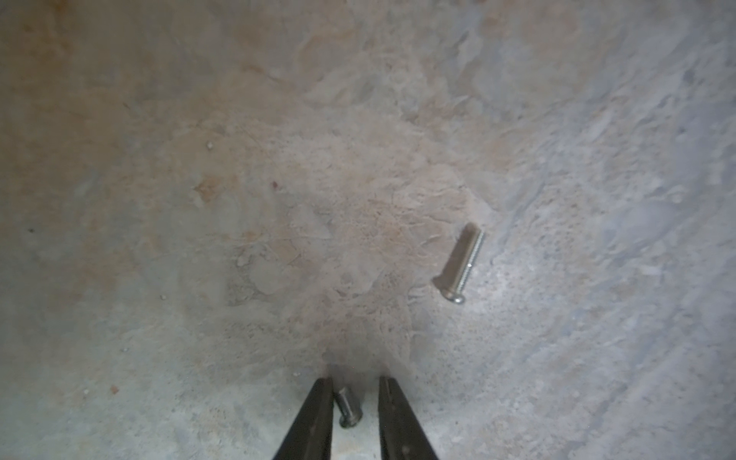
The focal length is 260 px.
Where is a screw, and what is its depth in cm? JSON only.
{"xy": [347, 406], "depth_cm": 9.0}
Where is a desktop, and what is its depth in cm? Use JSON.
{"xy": [238, 159], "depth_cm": 7.5}
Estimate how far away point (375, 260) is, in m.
0.080
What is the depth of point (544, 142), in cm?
7.0
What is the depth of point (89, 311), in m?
0.088
